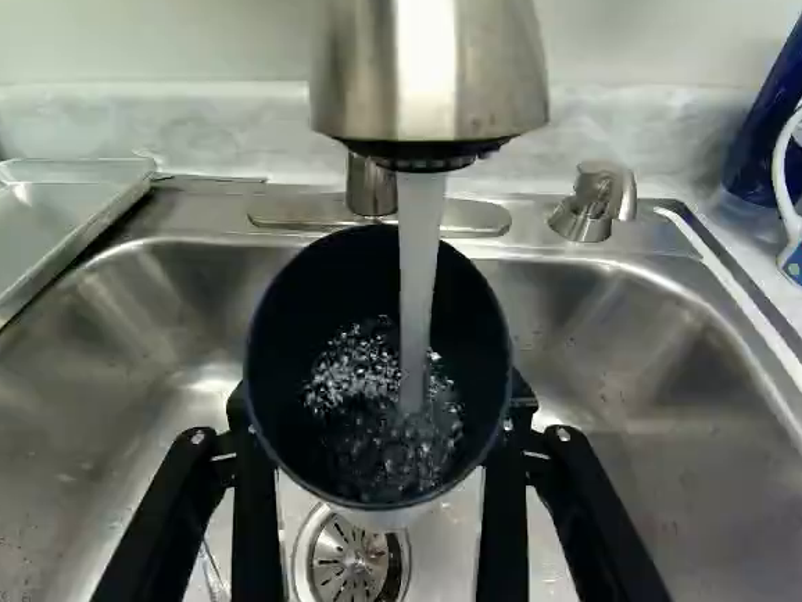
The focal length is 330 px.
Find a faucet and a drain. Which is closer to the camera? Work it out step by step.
Faucet: at (616, 185), depth: about 23.2 cm
Drain: at (344, 563), depth: about 31.3 cm
Comparison: 23.2 < 31.3
Closer to the camera: faucet
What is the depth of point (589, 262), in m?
0.282
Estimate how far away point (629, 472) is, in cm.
30.6
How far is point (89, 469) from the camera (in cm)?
31.3
